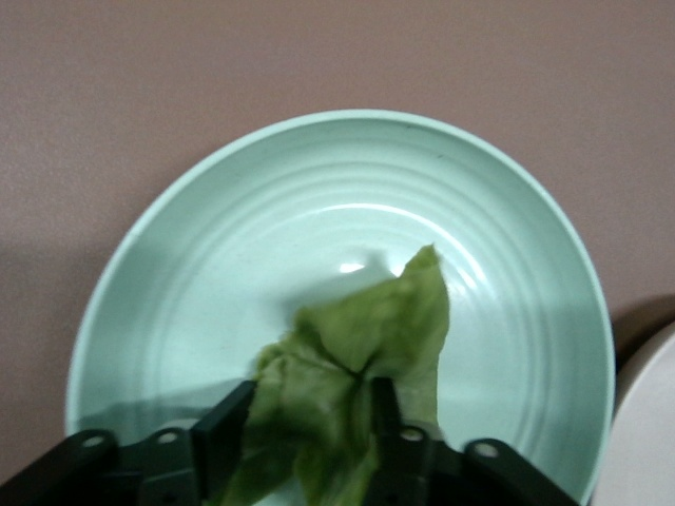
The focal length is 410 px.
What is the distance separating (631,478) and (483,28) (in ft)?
0.72

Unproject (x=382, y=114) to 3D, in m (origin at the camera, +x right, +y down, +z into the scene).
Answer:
(0.014, -0.049, 0.139)

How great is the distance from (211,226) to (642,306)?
0.21 metres

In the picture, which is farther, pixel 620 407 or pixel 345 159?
pixel 620 407

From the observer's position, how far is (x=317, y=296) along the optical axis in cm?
16.0

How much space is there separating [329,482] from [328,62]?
0.16m

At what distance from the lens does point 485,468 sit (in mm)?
100

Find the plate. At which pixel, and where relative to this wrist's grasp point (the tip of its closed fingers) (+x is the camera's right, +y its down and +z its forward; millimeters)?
(212,274), offset (-36, -56, -15)

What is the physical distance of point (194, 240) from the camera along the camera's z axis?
0.14m

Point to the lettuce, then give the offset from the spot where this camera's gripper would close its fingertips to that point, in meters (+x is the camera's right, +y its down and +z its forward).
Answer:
[365, 364], offset (0.019, -0.025, -0.022)

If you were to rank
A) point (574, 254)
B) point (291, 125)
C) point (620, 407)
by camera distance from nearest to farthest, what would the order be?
point (291, 125), point (574, 254), point (620, 407)

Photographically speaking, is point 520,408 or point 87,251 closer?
point 87,251

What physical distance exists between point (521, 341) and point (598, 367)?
0.100 feet

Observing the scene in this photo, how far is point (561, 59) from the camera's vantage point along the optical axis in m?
0.19

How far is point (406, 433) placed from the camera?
0.380ft

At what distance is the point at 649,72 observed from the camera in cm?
20.5

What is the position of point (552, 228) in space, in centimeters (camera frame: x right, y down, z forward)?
(8.3, -1.2, 16.1)

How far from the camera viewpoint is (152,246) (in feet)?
0.46

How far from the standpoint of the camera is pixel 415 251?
16.6 cm
